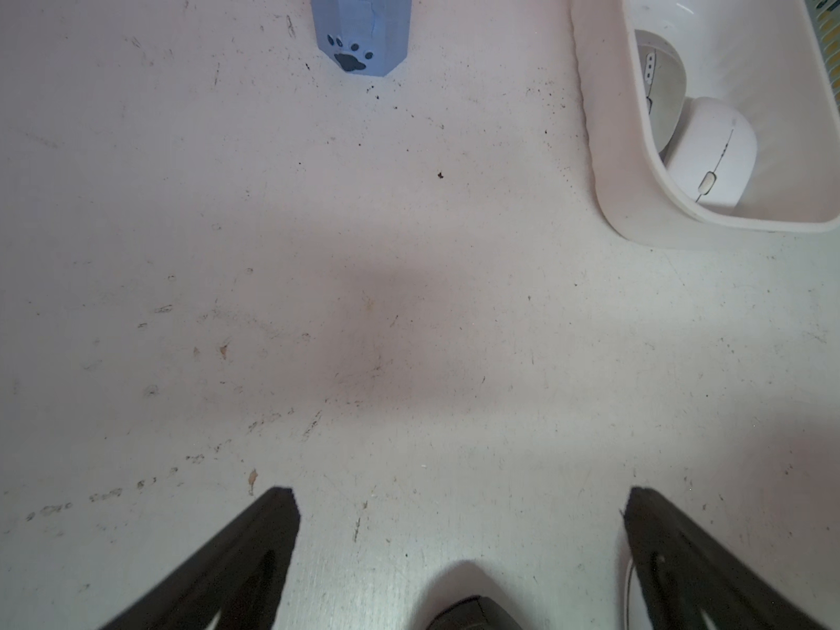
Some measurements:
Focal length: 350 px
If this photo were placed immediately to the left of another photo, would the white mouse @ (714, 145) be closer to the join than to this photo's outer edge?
yes
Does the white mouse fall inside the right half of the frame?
yes
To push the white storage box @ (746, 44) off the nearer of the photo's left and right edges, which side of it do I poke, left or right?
left
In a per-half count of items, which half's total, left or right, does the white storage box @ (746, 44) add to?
right
